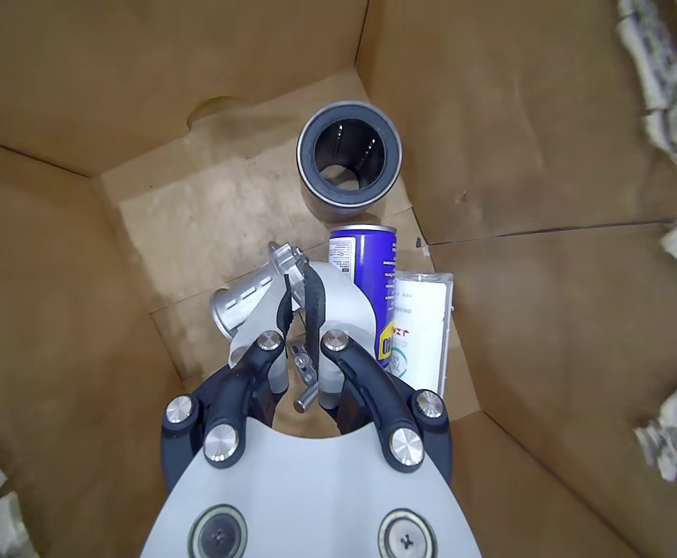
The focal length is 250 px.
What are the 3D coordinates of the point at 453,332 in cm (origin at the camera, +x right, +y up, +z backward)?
(10.2, -4.6, -19.6)

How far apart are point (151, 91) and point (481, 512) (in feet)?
0.985

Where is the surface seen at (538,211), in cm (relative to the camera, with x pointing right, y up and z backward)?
(7.8, 2.2, -8.7)

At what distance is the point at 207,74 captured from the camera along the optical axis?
14.2 cm

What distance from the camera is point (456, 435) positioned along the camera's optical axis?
19.0 centimetres

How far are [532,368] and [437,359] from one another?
51 millimetres

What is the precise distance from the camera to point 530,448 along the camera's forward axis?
146 mm

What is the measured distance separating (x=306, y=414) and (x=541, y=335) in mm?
167

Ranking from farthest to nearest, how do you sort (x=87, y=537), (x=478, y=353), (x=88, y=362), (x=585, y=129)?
(x=478, y=353), (x=88, y=362), (x=87, y=537), (x=585, y=129)

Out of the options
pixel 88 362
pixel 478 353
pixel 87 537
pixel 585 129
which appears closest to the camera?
pixel 585 129

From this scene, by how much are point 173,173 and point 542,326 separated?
0.804 ft

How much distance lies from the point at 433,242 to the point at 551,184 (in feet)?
0.336

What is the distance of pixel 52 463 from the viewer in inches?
3.94

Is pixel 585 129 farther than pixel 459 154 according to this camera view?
No

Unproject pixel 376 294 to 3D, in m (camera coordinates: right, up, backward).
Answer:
(0.031, -0.013, -0.151)

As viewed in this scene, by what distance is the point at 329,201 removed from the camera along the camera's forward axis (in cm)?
12.5

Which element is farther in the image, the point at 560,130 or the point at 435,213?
the point at 435,213

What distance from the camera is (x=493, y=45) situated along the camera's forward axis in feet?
0.252

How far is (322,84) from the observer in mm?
186

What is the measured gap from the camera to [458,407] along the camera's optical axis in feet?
0.665

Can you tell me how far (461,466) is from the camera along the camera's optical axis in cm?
16.5

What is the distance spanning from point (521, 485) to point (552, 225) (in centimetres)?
15.4

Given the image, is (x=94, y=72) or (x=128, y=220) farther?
(x=128, y=220)
